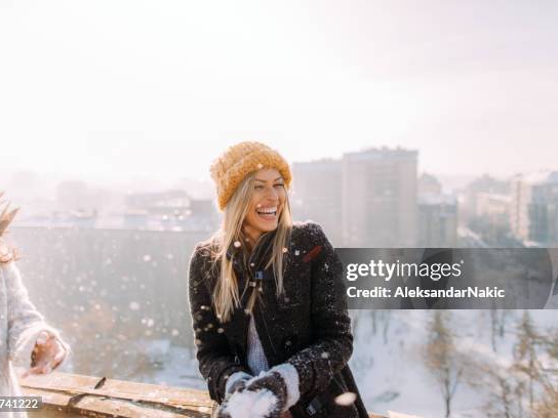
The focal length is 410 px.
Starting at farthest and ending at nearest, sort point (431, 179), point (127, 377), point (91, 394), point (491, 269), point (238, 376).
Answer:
point (431, 179)
point (127, 377)
point (491, 269)
point (91, 394)
point (238, 376)

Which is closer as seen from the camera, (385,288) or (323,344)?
(323,344)

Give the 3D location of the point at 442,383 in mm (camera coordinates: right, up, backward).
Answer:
(7420, -7935, -18766)

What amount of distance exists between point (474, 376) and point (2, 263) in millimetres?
21371

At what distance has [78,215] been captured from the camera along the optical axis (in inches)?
1072

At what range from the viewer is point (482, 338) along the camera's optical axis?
2193 cm

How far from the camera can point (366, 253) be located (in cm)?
287

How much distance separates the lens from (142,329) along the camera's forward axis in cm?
2457

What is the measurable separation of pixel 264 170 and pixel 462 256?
1969 millimetres

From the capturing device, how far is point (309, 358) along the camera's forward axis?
4.63 feet

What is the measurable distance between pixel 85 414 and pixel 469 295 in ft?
8.56

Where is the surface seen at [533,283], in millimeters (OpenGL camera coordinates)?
(2095, -612, -3403)

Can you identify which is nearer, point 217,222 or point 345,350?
point 345,350

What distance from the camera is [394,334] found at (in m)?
24.5

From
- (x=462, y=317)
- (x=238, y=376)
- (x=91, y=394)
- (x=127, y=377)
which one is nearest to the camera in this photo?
(x=238, y=376)

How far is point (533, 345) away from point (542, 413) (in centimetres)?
475

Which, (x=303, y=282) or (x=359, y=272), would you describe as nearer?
(x=303, y=282)

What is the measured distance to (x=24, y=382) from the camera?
2.62 metres

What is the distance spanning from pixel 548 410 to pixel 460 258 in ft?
41.9

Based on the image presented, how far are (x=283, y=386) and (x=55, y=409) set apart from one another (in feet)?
5.58

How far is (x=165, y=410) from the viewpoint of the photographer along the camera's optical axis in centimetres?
231

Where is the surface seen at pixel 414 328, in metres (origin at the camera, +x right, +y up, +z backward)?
(8.19, -7.20, -24.92)

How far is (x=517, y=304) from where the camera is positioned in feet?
10.4
